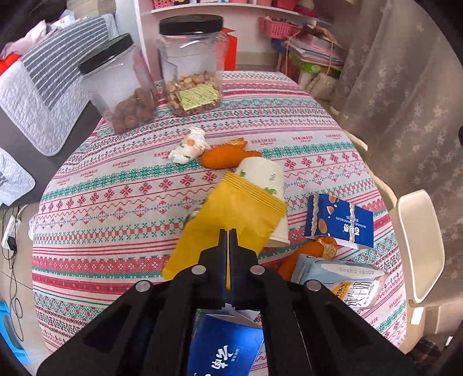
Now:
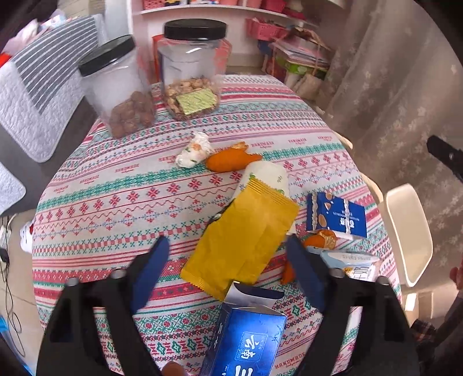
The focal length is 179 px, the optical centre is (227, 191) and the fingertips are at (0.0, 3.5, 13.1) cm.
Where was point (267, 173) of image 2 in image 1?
[260, 170]
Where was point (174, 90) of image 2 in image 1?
[175, 86]
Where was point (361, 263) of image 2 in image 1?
[362, 278]
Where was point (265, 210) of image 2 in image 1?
[244, 209]
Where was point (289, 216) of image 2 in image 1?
[274, 217]
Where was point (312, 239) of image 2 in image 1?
[309, 246]
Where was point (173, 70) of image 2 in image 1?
[170, 66]
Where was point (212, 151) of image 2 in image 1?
[207, 147]
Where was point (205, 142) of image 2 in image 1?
[199, 138]
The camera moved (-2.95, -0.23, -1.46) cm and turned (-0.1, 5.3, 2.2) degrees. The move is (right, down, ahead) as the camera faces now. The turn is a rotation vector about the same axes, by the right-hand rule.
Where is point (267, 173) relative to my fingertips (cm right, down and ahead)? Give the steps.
In image 1: (260, 170)
Lens distortion: small
Without the rotation = (260, 170) rotated by (0.1, -5.3, -2.2) degrees = (242, 169)
Disparity in x = 242 - 267 = -25 px
Pixels from centre = 242 - 227 = 15 px
Depth = (focal length * move right - pixels from centre * move ahead) / disparity = (179 * (-2.95) - 15 * (-1.46)) / (-25) = (-528.05 - (-21.9)) / (-25) = -506.15 / (-25) = 20.2 cm
Right of the camera = (x - centre x) * depth / focal length = (267 - 227) * 20.2 / 179 = 4.5 cm
Down from the camera = (y - centre y) * depth / focal length = (173 - 191) * 20.2 / 179 = -2.0 cm
Offset = (right, down, depth) - fingertips = (4.5, -2.0, 20.2) - (0.0, 3.5, 13.1) = (4.5, -5.5, 7.1) cm
If I closed now, would that point be between the fingertips? no
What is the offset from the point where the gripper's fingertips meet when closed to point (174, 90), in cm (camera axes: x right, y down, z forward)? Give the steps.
In image 1: (175, 86)
Lens distortion: too large to triangulate
Depth by eye ~ 24.2 cm
Right of the camera ~ -8.5 cm
Down from the camera ~ -16.0 cm
Offset = (right, down, depth) - fingertips = (-8.5, -16.0, 24.2) - (0.0, 3.5, 13.1) = (-8.5, -19.5, 11.1) cm
If I closed now, would that point be between the fingertips? no
